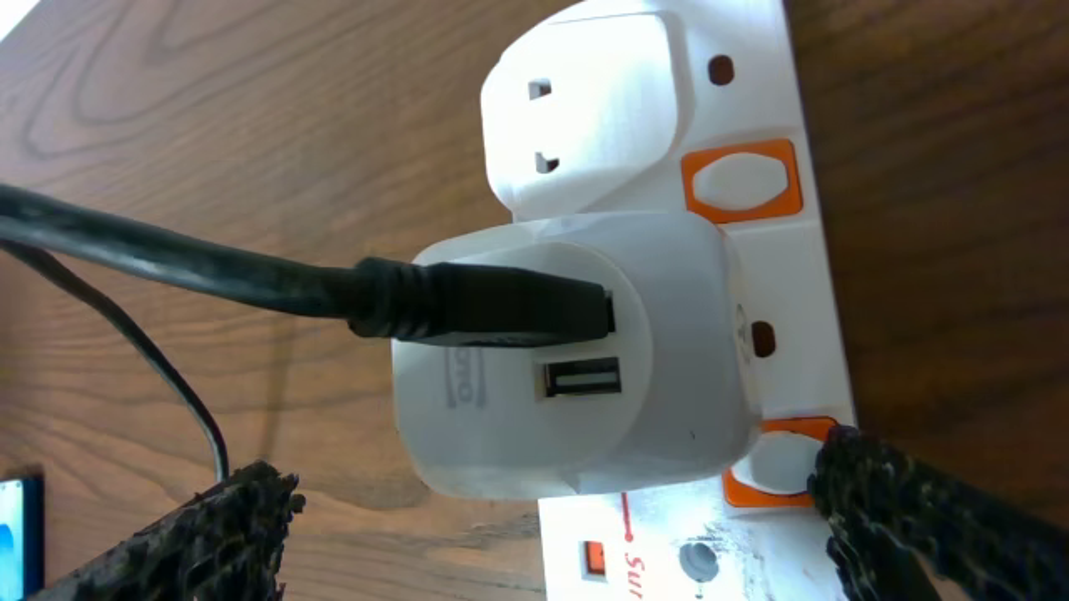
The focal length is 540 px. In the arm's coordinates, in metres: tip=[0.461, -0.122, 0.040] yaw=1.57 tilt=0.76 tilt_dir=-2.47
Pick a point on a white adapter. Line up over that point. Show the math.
White adapter: at (613, 414)
Where the gripper would land: (528, 496)
Gap right in the image ≈ 0.019 m
Gap up in the image ≈ 0.015 m
Image right, in the arm's axes = (cos(yaw), sin(yaw)) = (cos(1.57), sin(1.57)) = (0.001, 1.000)
Image up, in the arm's axes = (-sin(yaw), cos(yaw)) = (-1.000, 0.001)
Move = gap right × image right + gap up × image up = 0.019 × (0.001, 1.000) + 0.015 × (-1.000, 0.001) = (-0.015, 0.019) m
Target = tip + move = (0.461, -0.122) + (-0.015, 0.019) = (0.446, -0.103) m
Length of the move = √((-0.015)² + 0.019²) = 0.024 m
Lined up before the move (within 0.02 m)? 0.024 ≥ 0.02, so no
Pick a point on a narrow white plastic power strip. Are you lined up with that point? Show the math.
Narrow white plastic power strip: at (643, 102)
Where the gripper would land: (528, 496)
Gap right in the image ≈ 0.018 m
Gap up in the image ≈ 0.076 m
Image right, in the arm's axes = (cos(yaw), sin(yaw)) = (cos(1.57), sin(1.57)) = (0.001, 1.000)
Image up, in the arm's axes = (-sin(yaw), cos(yaw)) = (-1.000, 0.001)
Move = gap right × image right + gap up × image up = 0.018 × (0.001, 1.000) + 0.076 × (-1.000, 0.001) = (-0.076, 0.018) m
Target = tip + move = (0.461, -0.122) + (-0.076, 0.018) = (0.385, -0.104) m
Length of the move = √((-0.076)² + 0.018²) = 0.078 m
Lined up (within 0.02 m)? 0.078 ≥ 0.02, so no
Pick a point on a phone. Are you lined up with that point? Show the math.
Phone: at (30, 558)
Where the gripper would land: (528, 496)
Gap right in the image ≈ -0.384 m
Gap up in the image ≈ -0.090 m
Image right, in the arm's axes = (cos(yaw), sin(yaw)) = (cos(1.57), sin(1.57)) = (0.001, 1.000)
Image up, in the arm's axes = (-sin(yaw), cos(yaw)) = (-1.000, 0.001)
Move = gap right × image right + gap up × image up = -0.384 × (0.001, 1.000) + (-0.090) × (-1.000, 0.001) = (0.090, -0.384) m
Target = tip + move = (0.461, -0.122) + (0.090, -0.384) = (0.551, -0.506) m
Length of the move = √(0.090² + (-0.384)²) = 0.394 m
Lined up (within 0.02 m)? 0.394 ≥ 0.02, so no
